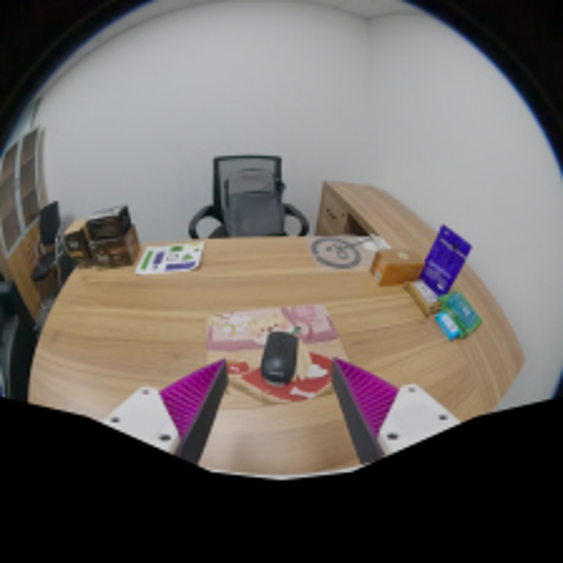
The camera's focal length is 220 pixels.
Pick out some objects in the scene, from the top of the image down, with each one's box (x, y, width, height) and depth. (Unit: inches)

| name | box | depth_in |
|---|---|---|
| black office chair | [189, 156, 120, 83] | 44.6 |
| black box | [85, 206, 46, 35] | 17.4 |
| brown cardboard box | [90, 224, 51, 45] | 19.6 |
| purple package | [420, 226, 53, 68] | 19.6 |
| white sticker sheet | [136, 241, 68, 33] | 22.9 |
| brown cardboard box | [369, 249, 56, 38] | 20.8 |
| teal box | [440, 292, 43, 45] | 18.1 |
| black computer mouse | [261, 332, 38, 53] | 14.0 |

